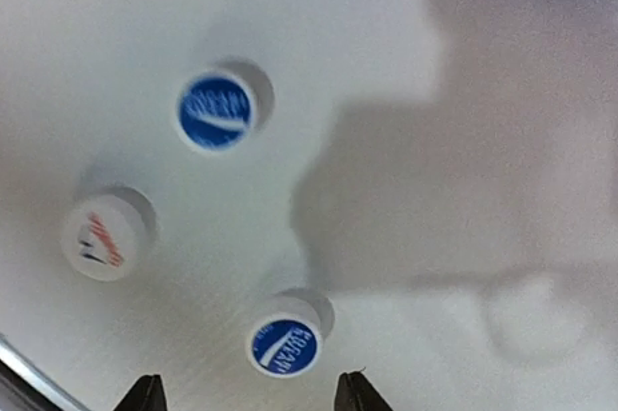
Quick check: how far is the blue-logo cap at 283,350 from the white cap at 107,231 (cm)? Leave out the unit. 7.9
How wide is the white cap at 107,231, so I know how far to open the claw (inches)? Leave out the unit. 1.2
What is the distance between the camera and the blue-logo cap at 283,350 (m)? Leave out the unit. 0.162
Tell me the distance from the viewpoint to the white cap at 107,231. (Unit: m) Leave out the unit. 0.161
